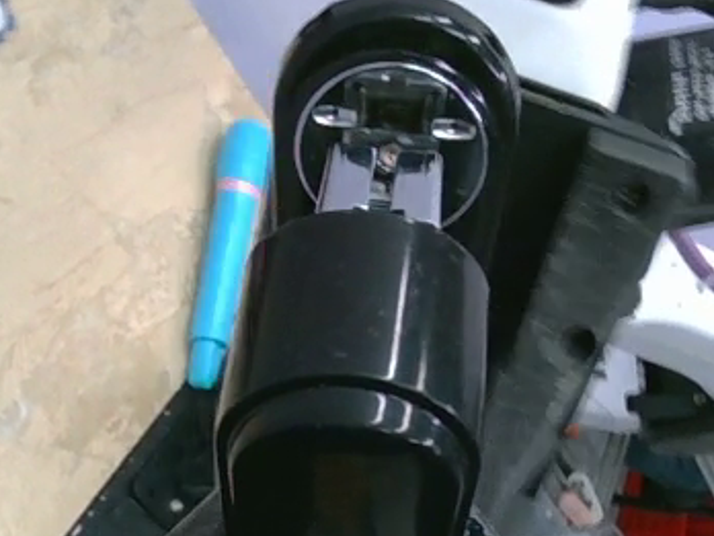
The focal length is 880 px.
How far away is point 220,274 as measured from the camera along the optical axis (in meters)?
0.720

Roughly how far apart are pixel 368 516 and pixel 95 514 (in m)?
0.552

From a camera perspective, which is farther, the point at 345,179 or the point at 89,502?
the point at 89,502

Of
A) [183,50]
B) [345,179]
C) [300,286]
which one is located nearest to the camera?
[300,286]

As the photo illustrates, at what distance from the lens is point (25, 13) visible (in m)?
0.675

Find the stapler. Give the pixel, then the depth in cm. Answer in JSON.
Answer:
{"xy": [349, 343], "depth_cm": 9.7}

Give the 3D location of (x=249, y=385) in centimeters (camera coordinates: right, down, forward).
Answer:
(-1.2, 1.3, 9.8)

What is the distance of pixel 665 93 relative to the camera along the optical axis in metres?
0.256

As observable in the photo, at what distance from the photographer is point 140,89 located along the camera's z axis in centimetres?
74.0

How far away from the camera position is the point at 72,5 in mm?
711

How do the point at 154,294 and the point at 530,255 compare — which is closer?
the point at 530,255

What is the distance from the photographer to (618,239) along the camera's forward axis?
18.2 cm

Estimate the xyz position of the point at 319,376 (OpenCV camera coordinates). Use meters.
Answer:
(-0.004, 0.012, 0.095)

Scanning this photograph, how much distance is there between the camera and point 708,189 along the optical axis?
264mm

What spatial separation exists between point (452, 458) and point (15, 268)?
0.570 m

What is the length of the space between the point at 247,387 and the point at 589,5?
0.133 meters

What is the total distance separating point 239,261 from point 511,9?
1.816 feet

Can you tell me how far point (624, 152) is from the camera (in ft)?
0.592
